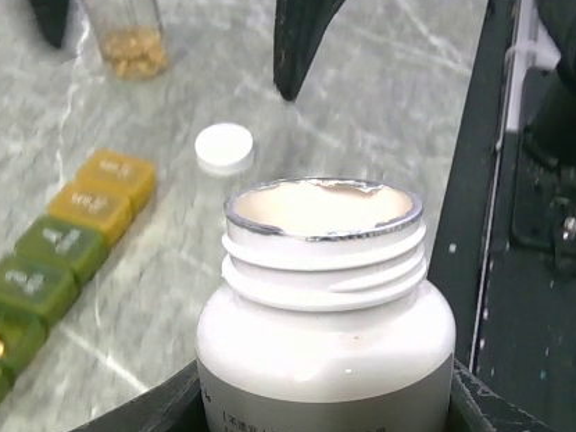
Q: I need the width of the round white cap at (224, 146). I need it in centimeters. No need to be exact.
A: approximately 4 cm
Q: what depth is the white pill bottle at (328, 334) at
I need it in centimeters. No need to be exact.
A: approximately 9 cm
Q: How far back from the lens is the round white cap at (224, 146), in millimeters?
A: approximately 368 mm
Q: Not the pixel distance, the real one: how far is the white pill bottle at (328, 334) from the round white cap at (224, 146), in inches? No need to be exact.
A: approximately 12 in
